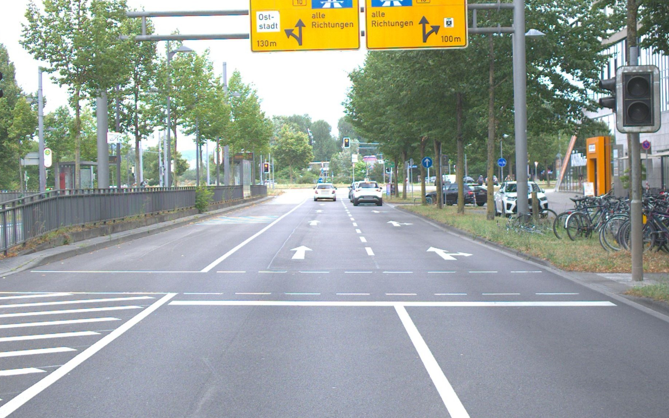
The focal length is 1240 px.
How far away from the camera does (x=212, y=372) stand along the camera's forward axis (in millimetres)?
10008

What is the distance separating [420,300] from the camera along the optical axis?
15891mm

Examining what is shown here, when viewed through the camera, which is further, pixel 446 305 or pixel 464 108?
pixel 464 108

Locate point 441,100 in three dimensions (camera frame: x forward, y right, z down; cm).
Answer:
(5177, 446, -448)

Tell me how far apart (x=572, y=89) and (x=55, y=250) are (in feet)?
76.0

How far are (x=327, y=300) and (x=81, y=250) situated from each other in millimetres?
10161

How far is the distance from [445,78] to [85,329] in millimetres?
31948

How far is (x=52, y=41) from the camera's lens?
3220 cm

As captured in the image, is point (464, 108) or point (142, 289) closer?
point (142, 289)

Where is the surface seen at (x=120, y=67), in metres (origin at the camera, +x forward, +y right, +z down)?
(32.15, -5.55, -3.63)

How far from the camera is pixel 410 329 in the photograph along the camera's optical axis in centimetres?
1303

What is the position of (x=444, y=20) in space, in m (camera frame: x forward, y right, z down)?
(36.39, 3.23, -5.46)

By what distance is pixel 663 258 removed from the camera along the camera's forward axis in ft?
70.2

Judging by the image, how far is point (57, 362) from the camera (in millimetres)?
10501

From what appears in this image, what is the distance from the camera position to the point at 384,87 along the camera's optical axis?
51.4 m

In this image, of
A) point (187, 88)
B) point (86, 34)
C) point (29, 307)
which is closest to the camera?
point (29, 307)

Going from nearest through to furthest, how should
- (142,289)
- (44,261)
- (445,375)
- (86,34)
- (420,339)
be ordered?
(445,375)
(420,339)
(142,289)
(44,261)
(86,34)

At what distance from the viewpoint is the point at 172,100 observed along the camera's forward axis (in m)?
50.4

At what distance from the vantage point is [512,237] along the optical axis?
29767 millimetres

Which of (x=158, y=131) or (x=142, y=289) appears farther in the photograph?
(x=158, y=131)

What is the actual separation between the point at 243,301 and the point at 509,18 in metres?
27.7

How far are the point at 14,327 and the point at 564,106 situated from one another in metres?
33.1

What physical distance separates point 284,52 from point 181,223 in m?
7.04
